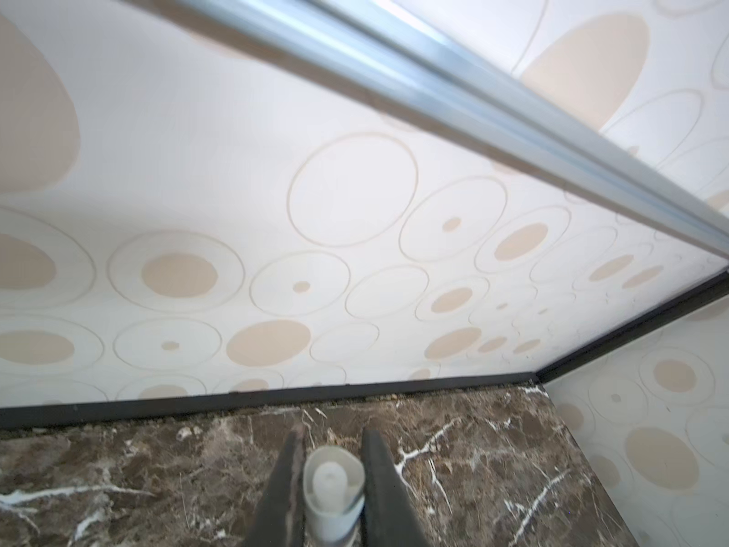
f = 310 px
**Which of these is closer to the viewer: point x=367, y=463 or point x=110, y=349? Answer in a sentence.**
Point x=367, y=463 is closer.

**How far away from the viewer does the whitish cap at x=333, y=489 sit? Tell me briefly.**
Depth: 2.7in.

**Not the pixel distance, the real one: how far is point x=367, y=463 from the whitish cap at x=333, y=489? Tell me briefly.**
Looks like 0.4in.

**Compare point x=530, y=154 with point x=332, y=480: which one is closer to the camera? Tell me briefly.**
Closer: point x=332, y=480

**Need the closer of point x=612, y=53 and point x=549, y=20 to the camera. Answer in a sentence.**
Point x=549, y=20 is in front.

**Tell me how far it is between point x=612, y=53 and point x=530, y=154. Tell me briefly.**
approx 3.2in

